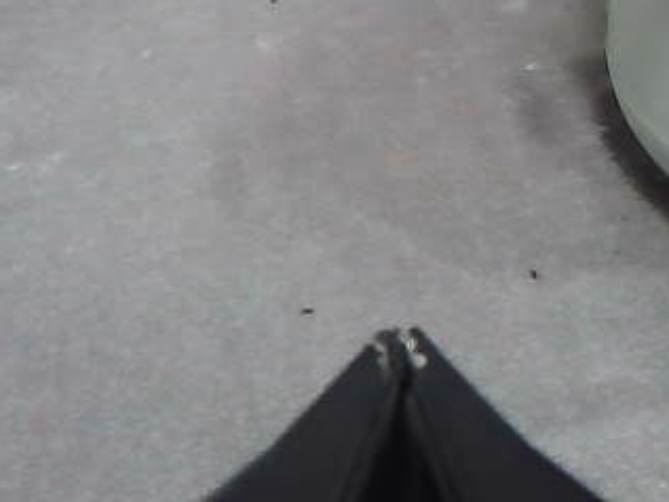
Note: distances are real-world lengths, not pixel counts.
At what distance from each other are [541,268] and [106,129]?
204mm

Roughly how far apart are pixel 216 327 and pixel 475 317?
0.082 m

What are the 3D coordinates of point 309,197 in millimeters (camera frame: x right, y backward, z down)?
(-9, -355, -20)

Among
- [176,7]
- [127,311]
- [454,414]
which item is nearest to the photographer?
[454,414]

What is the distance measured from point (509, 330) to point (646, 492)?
66mm

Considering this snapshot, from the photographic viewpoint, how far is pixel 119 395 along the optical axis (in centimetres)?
29.3

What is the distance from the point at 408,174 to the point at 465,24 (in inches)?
4.81

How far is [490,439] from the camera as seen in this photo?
3.88 inches

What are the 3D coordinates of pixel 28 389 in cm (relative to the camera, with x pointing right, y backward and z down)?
(-9.2, -30.1, 4.1)

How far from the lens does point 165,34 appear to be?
480 millimetres

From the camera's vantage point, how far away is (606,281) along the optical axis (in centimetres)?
29.7

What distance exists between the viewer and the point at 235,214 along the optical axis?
0.354 meters

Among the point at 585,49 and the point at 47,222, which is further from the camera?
the point at 585,49

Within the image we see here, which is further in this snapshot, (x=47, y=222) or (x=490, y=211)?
(x=47, y=222)

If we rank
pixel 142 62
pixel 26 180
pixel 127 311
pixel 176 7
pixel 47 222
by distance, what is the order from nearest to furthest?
pixel 127 311 → pixel 47 222 → pixel 26 180 → pixel 142 62 → pixel 176 7

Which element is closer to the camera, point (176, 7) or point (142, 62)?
point (142, 62)

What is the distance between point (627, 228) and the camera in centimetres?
31.5

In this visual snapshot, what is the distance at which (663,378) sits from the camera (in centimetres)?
26.4

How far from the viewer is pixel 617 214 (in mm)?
322

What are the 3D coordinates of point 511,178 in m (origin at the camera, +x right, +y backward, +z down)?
(0.065, -0.346, -0.026)

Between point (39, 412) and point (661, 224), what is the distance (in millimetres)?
203

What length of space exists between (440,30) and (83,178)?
177 mm

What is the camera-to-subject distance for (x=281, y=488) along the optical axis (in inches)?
3.55
